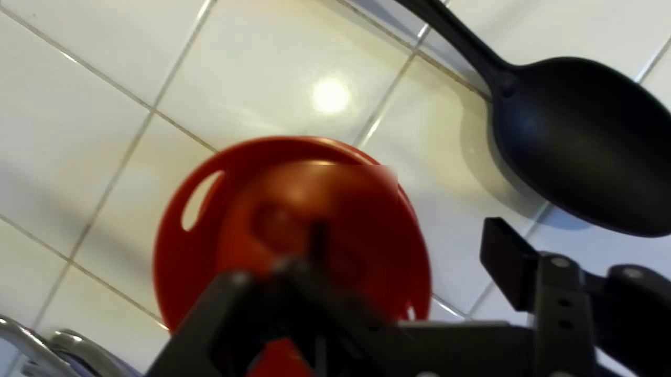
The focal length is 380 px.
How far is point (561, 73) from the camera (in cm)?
19.2
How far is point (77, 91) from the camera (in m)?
0.233
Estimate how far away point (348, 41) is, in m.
0.216
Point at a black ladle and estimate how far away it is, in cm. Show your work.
Position in the image: (581, 124)
Edge pixels: (511, 167), (559, 57)
Apparent span = √((559 - 511)² + (167 - 57)²) = 120 px
True span ≈ 5.9 cm
Depth = focal length × true span / apparent span = 380 × 5.9 / 120 = 18.7 cm
